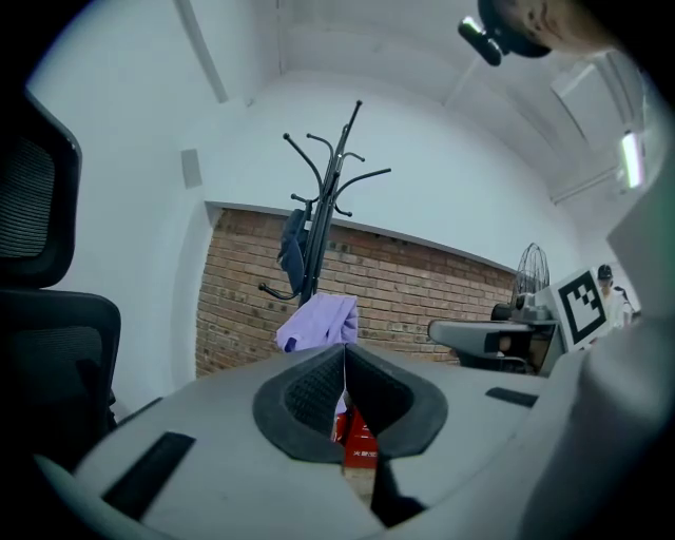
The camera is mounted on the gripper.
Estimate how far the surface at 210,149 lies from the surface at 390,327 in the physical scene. 152.8 centimetres
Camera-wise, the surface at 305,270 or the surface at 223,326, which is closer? The surface at 305,270
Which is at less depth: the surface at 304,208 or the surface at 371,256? The surface at 304,208
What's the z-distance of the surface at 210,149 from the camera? 66.1 centimetres
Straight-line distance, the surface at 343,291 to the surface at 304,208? 49.4 centimetres
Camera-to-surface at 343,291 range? 88.0 centimetres
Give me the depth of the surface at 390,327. 87.3 centimetres
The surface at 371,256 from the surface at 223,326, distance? 98.8 centimetres
